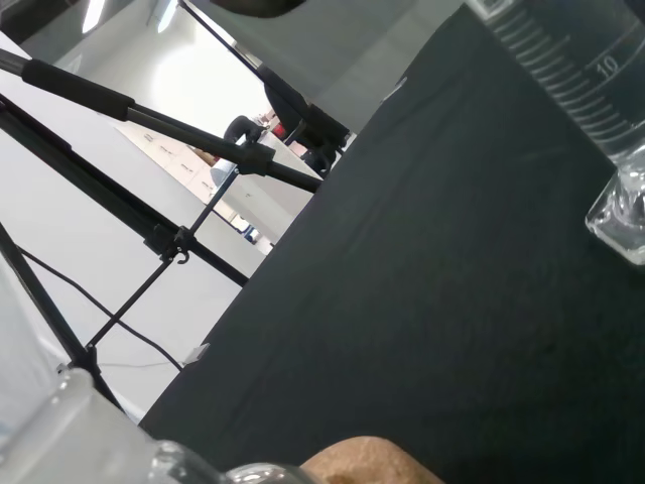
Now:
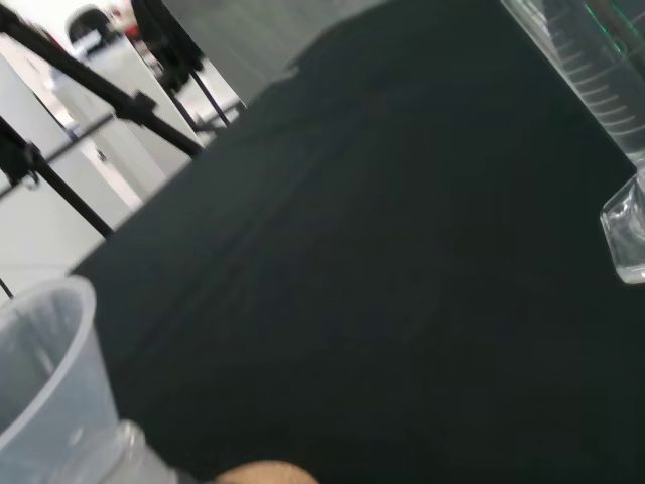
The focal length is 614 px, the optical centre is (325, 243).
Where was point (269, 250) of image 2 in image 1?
[383, 234]
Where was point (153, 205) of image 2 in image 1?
[283, 241]
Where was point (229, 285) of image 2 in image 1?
[345, 282]
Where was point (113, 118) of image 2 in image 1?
[238, 175]
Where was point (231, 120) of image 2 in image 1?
[349, 146]
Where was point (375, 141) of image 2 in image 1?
[486, 90]
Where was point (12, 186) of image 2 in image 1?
[165, 263]
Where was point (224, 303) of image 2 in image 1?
[340, 299]
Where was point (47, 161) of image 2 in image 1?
[194, 235]
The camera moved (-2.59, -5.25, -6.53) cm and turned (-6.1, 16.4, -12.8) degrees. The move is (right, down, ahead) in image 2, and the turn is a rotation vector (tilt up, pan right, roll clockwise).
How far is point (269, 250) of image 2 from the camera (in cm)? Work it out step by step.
Match in image 1: (383, 234)
Lens distortion: small
With the camera's turn undone = (383, 234) rotated by (6.1, -16.4, 12.8) degrees = (215, 161)
Shift in y = 161 - 250 = -89 px
Pixels from centre = 161 - 243 = -82 px
Depth = (focal length * move down - pixels from centre * move ahead) / shift = (614 * (-5.25) - (-82) * (-6.53)) / (-89) = (-3223.5 - 535.46) / (-89) = -3758.96 / (-89) = 42.2 cm
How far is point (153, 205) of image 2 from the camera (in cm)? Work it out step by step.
Match in image 1: (283, 241)
Lens distortion: small
With the camera's turn undone = (283, 241) rotated by (6.1, -16.4, 12.8) degrees = (107, 143)
Shift in y = 143 - 205 = -62 px
Pixels from centre = 143 - 243 = -100 px
Depth = (focal length * move down - pixels from centre * move ahead) / shift = (614 * (-5.25) - (-100) * (-6.53)) / (-62) = (-3223.5 - 653) / (-62) = -3876.5 / (-62) = 62.5 cm
